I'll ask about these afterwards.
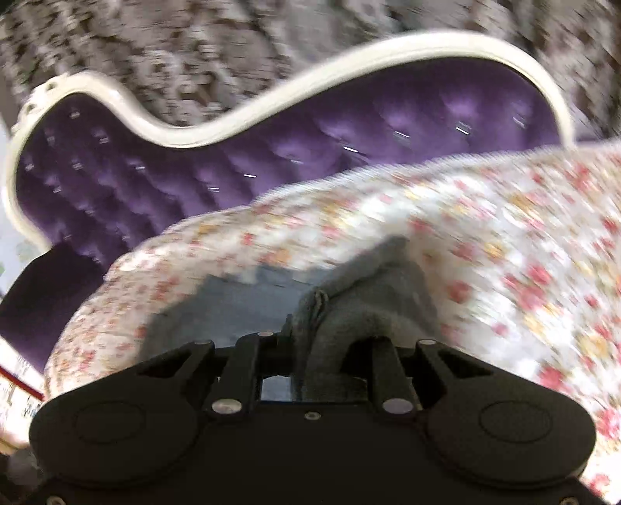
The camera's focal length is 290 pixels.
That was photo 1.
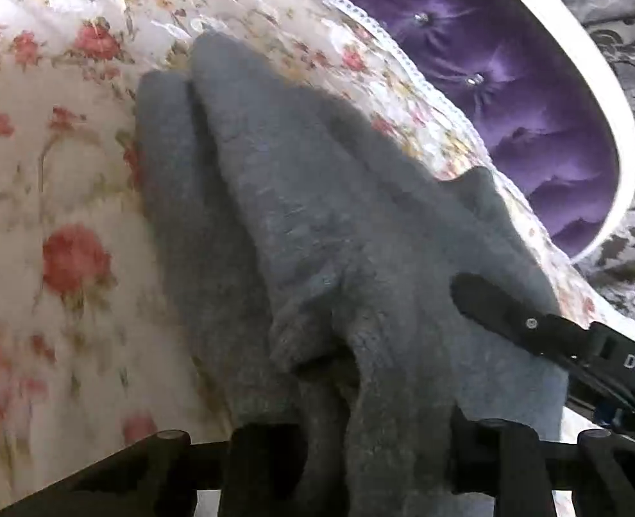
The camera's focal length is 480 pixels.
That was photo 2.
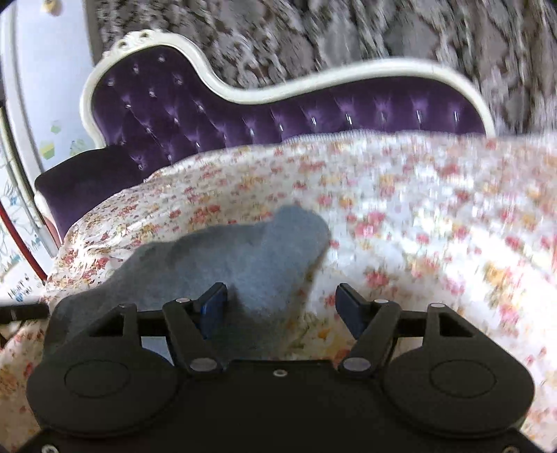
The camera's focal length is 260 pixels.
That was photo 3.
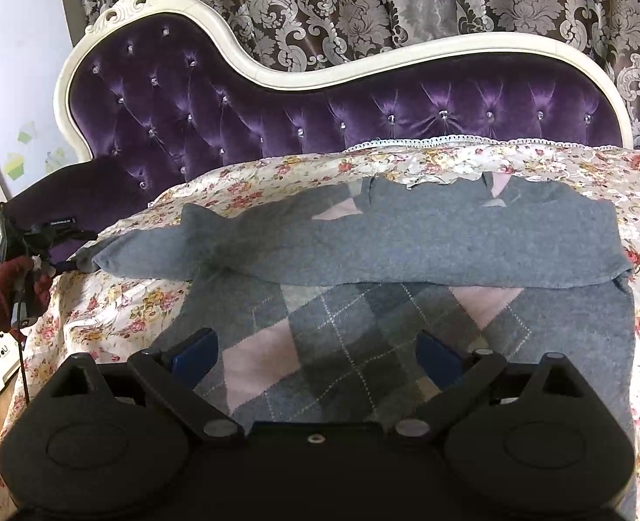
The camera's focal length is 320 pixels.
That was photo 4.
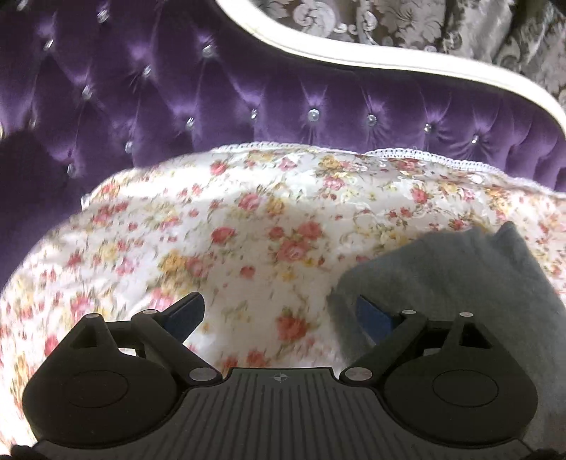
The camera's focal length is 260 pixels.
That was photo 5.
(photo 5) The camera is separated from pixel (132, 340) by 7.9 cm.
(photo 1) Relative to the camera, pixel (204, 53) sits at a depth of 41.6 cm.
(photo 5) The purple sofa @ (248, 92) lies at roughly 33.6 cm from the camera.
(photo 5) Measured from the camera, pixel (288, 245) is 23.3 cm away.
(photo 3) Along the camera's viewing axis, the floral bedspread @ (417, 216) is 26.7 cm out.
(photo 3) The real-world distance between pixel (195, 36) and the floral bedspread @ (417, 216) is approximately 83.8 cm.
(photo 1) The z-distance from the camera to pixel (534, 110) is 29.8 cm.
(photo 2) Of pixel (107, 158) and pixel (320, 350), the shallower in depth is pixel (320, 350).
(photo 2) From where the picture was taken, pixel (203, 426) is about 13.4 cm away.
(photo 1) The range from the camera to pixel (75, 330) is 44.5 cm.
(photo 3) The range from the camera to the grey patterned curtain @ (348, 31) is 49.4 cm.
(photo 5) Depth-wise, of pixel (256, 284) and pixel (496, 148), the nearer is pixel (256, 284).
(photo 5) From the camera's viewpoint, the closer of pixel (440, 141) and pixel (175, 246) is pixel (175, 246).
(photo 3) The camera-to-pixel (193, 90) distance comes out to 69.3 cm.
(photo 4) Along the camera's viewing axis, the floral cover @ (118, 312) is 32.2 cm out.
